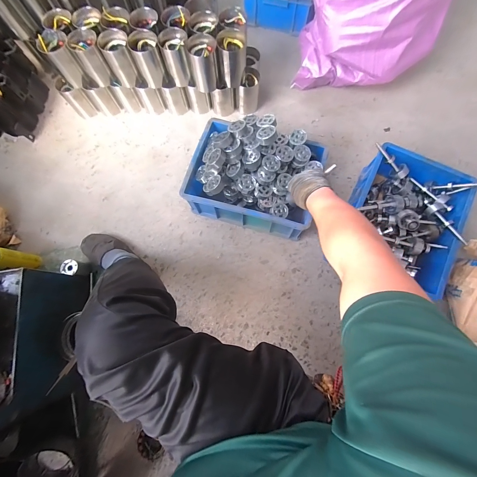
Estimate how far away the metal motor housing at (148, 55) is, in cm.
83.4
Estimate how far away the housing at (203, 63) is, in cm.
82.5
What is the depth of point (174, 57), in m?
0.775
